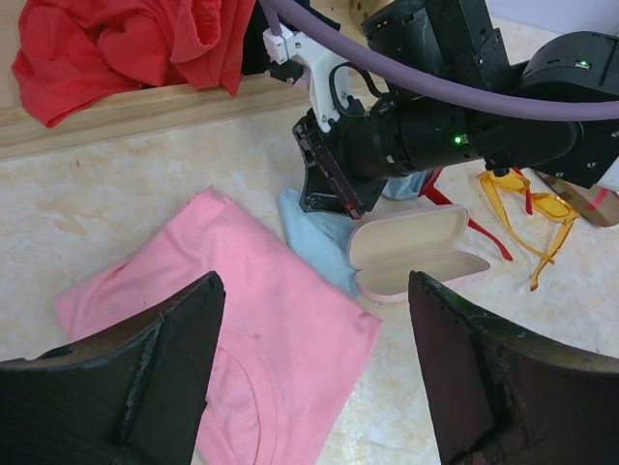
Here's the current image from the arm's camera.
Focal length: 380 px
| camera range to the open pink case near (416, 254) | 44.5 cm |
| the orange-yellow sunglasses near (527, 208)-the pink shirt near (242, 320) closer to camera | the pink shirt |
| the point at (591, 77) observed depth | 19.0 cm |
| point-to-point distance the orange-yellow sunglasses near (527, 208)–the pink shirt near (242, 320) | 43.3 cm |
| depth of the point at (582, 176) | 21.5 cm |
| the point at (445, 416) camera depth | 10.7 cm |
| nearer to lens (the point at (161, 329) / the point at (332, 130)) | the point at (161, 329) |
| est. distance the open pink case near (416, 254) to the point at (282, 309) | 18.2 cm |
